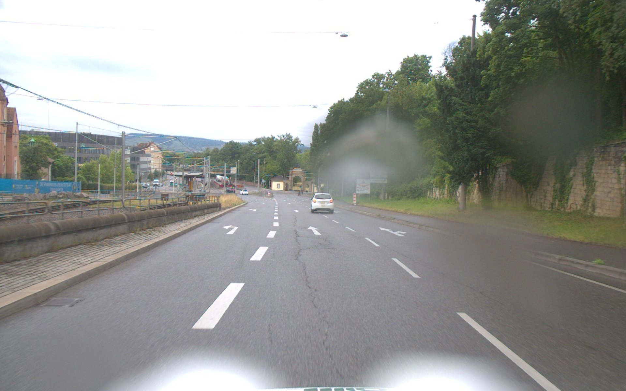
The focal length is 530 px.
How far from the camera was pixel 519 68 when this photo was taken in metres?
25.9

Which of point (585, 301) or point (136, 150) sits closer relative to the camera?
point (585, 301)

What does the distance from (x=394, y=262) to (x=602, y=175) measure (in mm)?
15795

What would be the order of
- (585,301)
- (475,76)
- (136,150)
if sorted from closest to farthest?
(585,301) → (475,76) → (136,150)

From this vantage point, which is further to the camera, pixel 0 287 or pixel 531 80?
pixel 531 80

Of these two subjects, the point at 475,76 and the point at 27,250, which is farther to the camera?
the point at 475,76

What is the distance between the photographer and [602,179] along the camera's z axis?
901 inches

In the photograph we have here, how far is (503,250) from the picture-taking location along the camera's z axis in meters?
14.4

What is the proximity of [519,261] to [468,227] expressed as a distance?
8.80 meters

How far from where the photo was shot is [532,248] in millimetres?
13684

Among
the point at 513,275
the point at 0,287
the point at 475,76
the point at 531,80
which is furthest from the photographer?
the point at 475,76

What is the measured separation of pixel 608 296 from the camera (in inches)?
314

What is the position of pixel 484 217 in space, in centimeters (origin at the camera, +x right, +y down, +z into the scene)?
(786, 114, 2487)

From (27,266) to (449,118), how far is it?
2452 centimetres

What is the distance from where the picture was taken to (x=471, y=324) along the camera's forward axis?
6.26 m

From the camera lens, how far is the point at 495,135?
26302 mm

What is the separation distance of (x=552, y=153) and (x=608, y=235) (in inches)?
482

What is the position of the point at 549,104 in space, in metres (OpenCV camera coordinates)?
(13.71, -4.94, 31.13)

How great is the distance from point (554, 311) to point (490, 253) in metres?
6.71

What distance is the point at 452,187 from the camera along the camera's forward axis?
138 feet

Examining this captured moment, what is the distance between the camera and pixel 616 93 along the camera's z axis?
24900mm

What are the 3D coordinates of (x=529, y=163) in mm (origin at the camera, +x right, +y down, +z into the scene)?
(10824, -1415, 26950)

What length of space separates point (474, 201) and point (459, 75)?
9.70 metres
